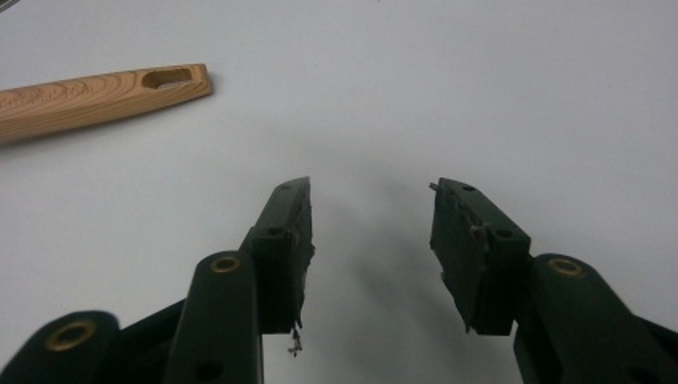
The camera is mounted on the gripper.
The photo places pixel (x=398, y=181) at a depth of 0.16 m.
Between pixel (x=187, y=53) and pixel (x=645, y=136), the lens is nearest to pixel (x=645, y=136).
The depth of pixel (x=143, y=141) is 0.17 m.
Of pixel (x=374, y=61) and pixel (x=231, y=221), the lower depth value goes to pixel (x=231, y=221).
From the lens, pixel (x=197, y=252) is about 0.15 m away.
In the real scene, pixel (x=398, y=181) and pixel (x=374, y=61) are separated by 0.07 m, point to point.
